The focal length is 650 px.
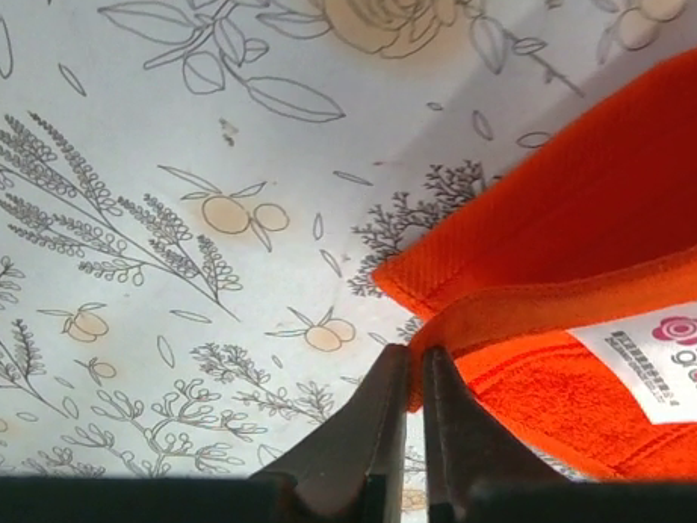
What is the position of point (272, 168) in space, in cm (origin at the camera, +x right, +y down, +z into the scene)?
(-1.7, -2.1, 15.1)

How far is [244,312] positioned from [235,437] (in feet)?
0.206

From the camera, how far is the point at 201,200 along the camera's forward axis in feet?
0.524

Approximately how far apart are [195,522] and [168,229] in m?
0.139

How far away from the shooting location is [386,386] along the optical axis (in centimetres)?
11.3

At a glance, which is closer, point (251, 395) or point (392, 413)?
point (392, 413)

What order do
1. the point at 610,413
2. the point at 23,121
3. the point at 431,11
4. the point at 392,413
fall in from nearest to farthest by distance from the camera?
the point at 392,413
the point at 431,11
the point at 23,121
the point at 610,413

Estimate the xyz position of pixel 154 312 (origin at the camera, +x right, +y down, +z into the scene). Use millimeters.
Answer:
(-53, 14, 187)

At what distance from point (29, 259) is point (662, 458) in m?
0.187

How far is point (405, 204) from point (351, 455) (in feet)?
0.266

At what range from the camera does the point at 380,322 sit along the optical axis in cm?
18.2

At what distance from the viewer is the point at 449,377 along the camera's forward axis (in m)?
0.117

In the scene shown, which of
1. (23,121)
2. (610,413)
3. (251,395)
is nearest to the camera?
(23,121)

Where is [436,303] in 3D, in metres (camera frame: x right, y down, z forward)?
(0.023, 0.011, 0.164)

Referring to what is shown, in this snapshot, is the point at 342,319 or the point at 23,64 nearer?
the point at 23,64

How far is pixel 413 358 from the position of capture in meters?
0.139

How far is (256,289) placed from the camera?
0.582 feet

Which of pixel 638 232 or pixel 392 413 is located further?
pixel 638 232

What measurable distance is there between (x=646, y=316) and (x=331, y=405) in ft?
0.356

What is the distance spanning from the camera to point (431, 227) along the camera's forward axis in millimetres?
158

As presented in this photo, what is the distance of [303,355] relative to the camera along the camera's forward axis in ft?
0.635

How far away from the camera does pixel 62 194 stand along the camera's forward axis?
16.3cm

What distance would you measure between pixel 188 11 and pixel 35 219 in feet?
0.232
